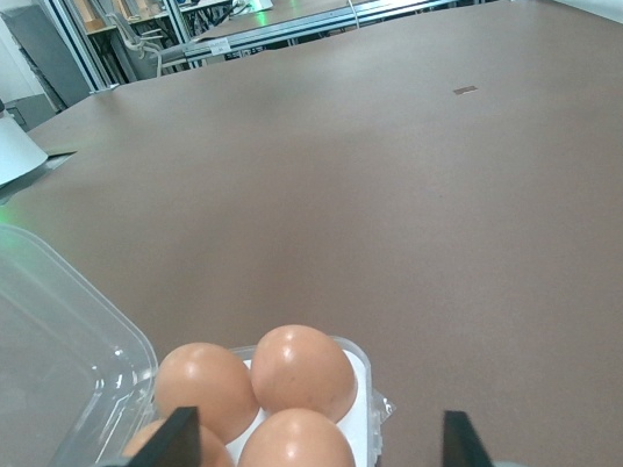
Should the end effector go left or right so it's aligned with the point seen at <372, 421>?
right
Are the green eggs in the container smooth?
They look smooth, but they are brown, not green.
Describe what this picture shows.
Brown eggs sit in an open clear plastic container on a wide brown tabletop, with dark gripper fingers at the bottom edge and a chair and metal framing in the background.
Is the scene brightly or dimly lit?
Brightly lit
The lid seen at <50, 336> within 6 centimetres of the fingers' ends? Answer yes or no.
no
